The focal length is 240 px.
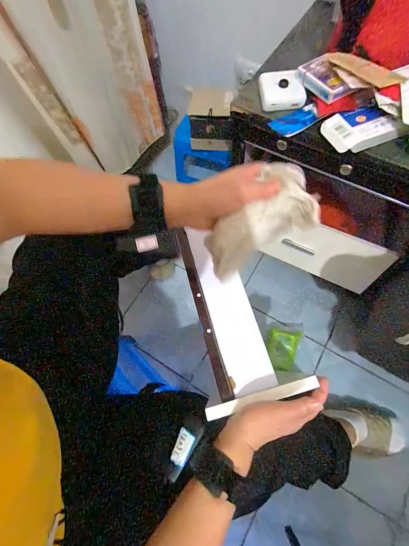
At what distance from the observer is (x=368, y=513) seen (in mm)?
563

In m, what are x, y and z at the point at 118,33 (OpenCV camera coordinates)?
(-0.205, -0.569, 0.568)

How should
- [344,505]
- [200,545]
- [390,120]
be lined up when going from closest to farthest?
[200,545] < [390,120] < [344,505]

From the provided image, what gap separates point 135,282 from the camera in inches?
31.98

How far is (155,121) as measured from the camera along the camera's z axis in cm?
78.6

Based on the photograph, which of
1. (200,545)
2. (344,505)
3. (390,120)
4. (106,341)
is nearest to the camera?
(200,545)

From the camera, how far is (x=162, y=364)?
0.732 m

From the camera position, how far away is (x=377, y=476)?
60.4 cm

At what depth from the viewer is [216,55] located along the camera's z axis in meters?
0.845

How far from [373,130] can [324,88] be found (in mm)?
105

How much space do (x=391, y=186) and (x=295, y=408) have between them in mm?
409

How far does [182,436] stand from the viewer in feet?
1.014

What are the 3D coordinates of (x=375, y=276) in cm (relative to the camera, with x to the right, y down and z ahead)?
(44.1, 0.8, 61.5)

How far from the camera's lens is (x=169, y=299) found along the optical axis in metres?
0.815

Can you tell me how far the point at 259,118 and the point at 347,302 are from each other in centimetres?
55.6

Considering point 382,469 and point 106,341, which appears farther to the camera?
point 382,469

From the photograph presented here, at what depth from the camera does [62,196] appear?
0.844ft

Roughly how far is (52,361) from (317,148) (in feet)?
2.031

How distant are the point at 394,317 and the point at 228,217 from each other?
61.8 centimetres

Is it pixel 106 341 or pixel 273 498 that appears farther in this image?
pixel 273 498

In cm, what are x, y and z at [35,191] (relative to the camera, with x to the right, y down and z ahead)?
(-17.3, -8.3, 24.5)

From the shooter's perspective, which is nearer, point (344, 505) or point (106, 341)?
point (106, 341)
